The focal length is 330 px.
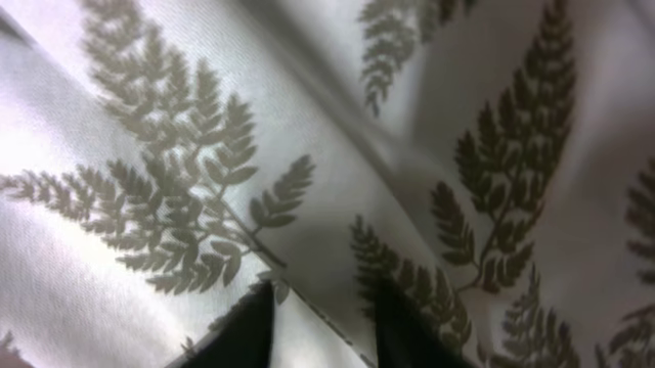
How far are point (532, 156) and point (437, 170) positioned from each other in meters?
0.032

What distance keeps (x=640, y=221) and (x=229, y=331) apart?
145mm

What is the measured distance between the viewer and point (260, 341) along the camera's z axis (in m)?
0.075

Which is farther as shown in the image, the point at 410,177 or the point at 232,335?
the point at 410,177

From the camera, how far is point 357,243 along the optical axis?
97mm

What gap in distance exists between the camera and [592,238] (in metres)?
0.119

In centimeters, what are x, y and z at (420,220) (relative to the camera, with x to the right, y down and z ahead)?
(2.9, 1.2, 10.2)

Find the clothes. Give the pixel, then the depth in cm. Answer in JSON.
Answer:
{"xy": [205, 204], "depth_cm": 8.9}

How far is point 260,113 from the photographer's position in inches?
3.32

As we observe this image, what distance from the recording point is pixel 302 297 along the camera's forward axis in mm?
102

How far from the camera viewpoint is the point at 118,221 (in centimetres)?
8.6

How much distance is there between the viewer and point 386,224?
97 millimetres

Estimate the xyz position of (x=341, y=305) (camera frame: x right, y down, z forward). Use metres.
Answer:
(0.005, 0.038, 0.101)

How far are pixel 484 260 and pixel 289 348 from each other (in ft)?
0.230

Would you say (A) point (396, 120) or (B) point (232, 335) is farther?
(A) point (396, 120)

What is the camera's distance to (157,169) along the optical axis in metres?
0.085

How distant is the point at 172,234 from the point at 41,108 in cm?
4.2
